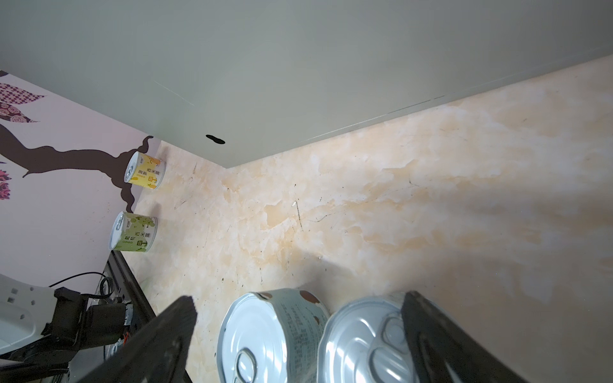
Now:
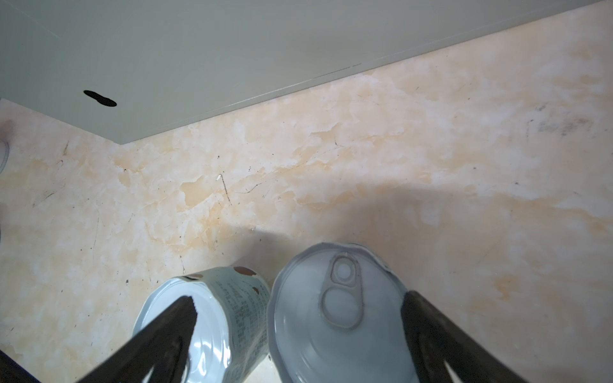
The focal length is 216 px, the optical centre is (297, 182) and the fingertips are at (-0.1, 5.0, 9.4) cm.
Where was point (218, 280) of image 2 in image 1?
[284, 303]
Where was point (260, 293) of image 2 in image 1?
[321, 323]
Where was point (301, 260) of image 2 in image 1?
[355, 308]
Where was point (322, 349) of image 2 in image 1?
out of view
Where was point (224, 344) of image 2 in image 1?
[283, 364]
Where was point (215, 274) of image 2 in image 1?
[282, 296]
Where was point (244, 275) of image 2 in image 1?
[308, 301]
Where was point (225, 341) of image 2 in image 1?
[284, 362]
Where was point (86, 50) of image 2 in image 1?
[209, 109]
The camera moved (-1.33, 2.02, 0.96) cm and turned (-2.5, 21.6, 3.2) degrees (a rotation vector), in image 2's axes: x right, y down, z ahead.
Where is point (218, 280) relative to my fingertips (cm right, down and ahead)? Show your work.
In image 1: (284, 303)
Lens distortion: small
Without the rotation = (284, 303) rotated by (2.5, -21.6, -3.2) degrees = (205, 304)
Parallax in y = 304 − 280 = 24 px
Pixels from centre = 304 − 182 = 122 px
Depth = (focal length × move down − pixels from centre × move ahead) / parallax = (216 × 2.02 − 122 × 0.96) / 24 = (436.32 − 117.12) / 24 = 319.2 / 24 = 13.3 cm
Right of the camera ≈ -4.8 cm
Down from the camera ≈ 5.7 cm
Offset = (right, down, depth) − fingertips = (-4.8, 5.7, 13.3) − (-0.1, 5.0, 9.4) = (-4.7, 0.7, 3.9) cm
Is that point where the fingertips would close? no
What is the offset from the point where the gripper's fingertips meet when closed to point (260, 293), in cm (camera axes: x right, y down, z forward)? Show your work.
In image 1: (321, 323)
Lens distortion: small, but non-square pixels can throw off triangulation
Depth by eye ≈ 16.2 cm
Right of the camera ≈ -2.8 cm
Down from the camera ≈ 7.8 cm
Offset = (right, down, depth) − fingertips = (-2.8, 7.8, 16.2) − (-0.1, 5.0, 9.4) = (-2.7, 2.8, 6.8) cm
Is that point where the fingertips would close? no
